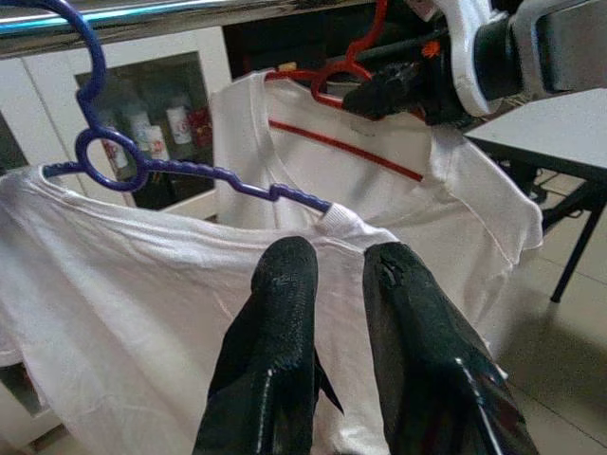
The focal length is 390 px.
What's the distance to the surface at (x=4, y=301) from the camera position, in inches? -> 11.0 inches
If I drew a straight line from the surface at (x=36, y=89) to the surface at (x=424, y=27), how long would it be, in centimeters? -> 64.9 centimeters
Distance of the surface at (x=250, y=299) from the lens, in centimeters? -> 7.5 centimeters
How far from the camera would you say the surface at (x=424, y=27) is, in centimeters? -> 26.7 centimeters
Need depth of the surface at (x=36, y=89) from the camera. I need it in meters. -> 0.633 meters
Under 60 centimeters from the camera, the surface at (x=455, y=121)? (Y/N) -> Y
